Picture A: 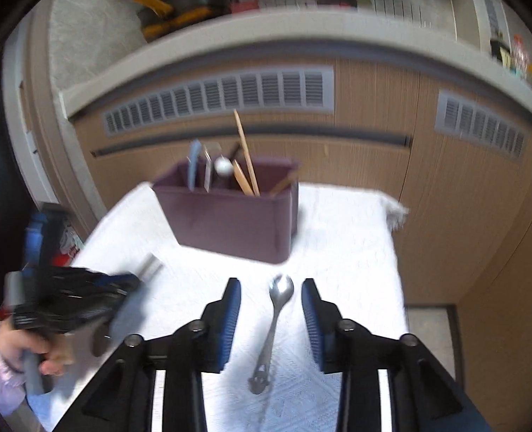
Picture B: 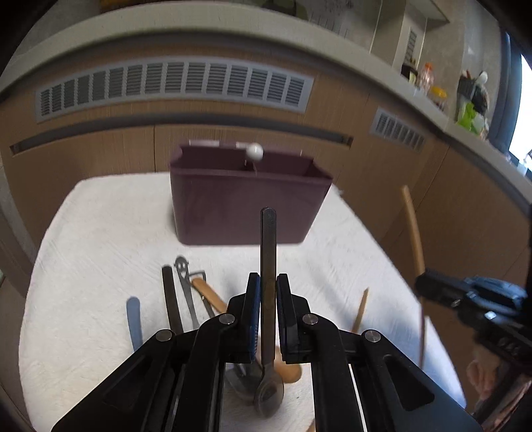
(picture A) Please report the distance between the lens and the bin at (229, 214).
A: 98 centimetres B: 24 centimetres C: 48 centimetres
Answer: B
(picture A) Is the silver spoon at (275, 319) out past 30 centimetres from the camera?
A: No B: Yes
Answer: A
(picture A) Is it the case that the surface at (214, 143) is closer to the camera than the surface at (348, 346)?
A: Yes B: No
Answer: B
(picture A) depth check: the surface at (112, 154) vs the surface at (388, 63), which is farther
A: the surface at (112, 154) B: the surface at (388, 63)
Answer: A
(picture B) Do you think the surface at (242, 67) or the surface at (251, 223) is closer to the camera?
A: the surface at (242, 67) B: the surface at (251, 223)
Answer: B
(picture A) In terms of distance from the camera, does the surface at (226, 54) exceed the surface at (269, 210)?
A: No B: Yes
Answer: B
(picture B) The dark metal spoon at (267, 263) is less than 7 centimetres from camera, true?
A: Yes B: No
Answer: B
